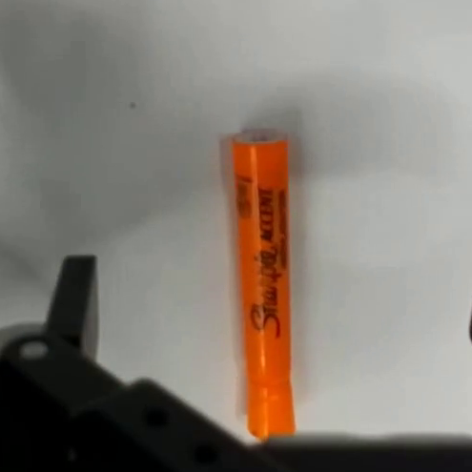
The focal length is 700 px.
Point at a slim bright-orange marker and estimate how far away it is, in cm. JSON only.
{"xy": [265, 277], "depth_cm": 24.5}
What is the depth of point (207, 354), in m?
0.270
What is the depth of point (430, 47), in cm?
23.4
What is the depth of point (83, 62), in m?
0.231
